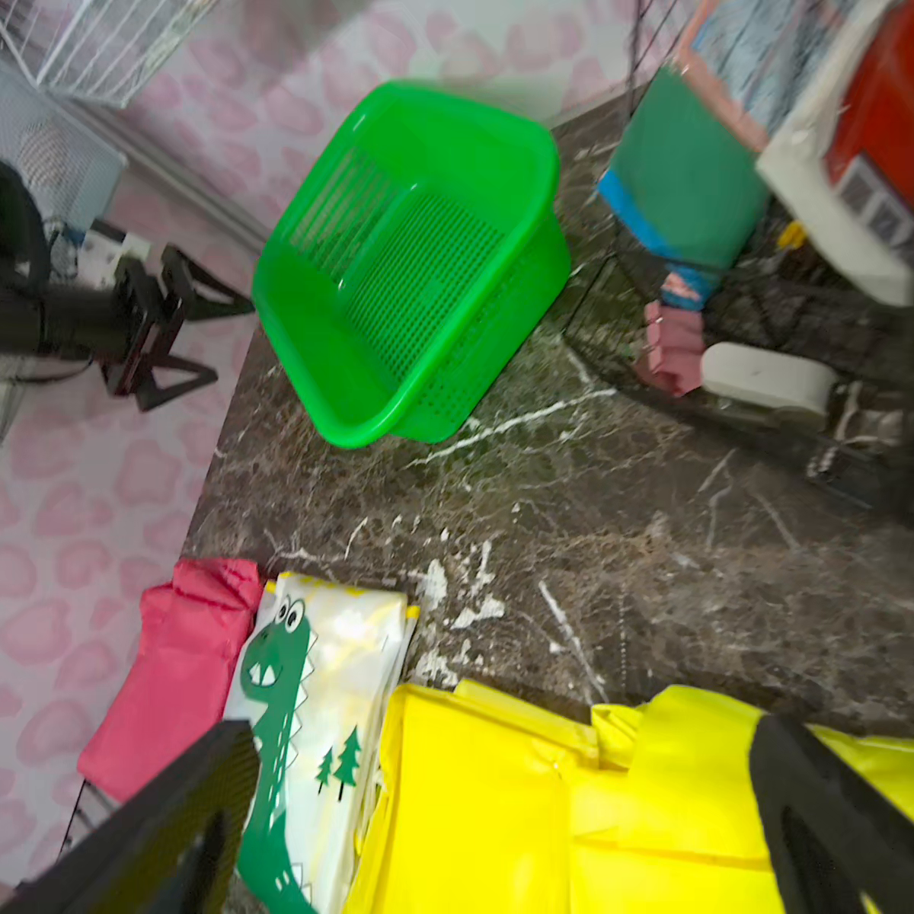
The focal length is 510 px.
### How far laterally do the gripper fingers have to travel to be aligned with the yellow sheet seen at (532, 810)?
0.9 in right

### How far ahead of your fingertips is the yellow sheet seen at (532, 810), counting only the way the gripper faces?
approx. 4.7 in

### How far above or below the gripper's pointing line is the yellow sheet seen at (532, 810) in the wrist camera image?
8.6 in down

